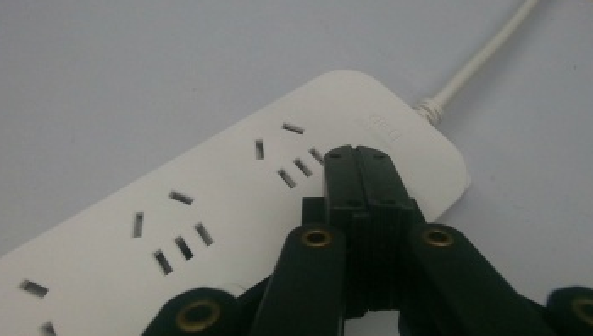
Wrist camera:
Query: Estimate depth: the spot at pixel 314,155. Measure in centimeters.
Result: 12 centimeters from the camera.
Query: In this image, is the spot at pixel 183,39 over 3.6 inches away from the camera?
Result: Yes.
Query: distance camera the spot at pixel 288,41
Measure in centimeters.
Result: Close to 19 centimeters.
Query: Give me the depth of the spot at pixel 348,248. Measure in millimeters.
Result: I'd estimate 74 millimeters.
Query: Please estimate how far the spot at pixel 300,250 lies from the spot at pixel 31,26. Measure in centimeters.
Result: Looks like 22 centimeters.
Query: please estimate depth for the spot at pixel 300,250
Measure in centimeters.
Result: The spot at pixel 300,250 sits about 7 centimeters away.
